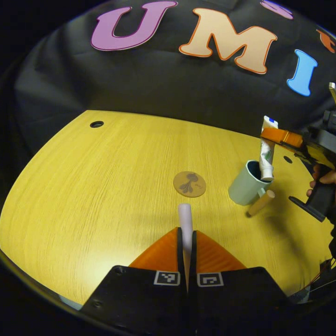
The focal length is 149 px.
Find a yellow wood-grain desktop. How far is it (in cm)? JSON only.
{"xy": [87, 195], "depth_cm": 27.3}
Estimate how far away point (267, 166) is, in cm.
27.0
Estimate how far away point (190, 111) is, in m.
0.580
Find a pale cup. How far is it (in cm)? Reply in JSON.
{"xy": [248, 185], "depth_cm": 30.7}
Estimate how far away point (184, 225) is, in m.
0.139
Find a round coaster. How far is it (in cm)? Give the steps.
Position in the image: (190, 183)
Opposite edges: (173, 184), (206, 184)
Apparent span = 206 - 173 = 33 px
Real span ~ 8.8 cm
Distance = focal length * real span / apparent span = 149 * 8.8 / 33 = 39.7 cm
